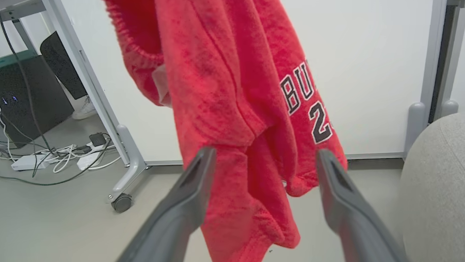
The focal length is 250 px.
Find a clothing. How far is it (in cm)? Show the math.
Pixel: (52, 49)
Edge pixels: (47, 38), (77, 99)
Span in pixels = sqrt((77 - 47)^2 + (99 - 38)^2) = 68 px
Actual span ≈ 42.3 cm
Distance from the camera = focal length * actual span / span in pixels = 250 * 42.3 / 68 = 155.5 cm
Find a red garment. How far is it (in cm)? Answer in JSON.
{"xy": [222, 40], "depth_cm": 12.0}
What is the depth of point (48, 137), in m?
1.601
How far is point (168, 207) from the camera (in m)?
0.077
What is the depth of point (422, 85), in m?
0.649
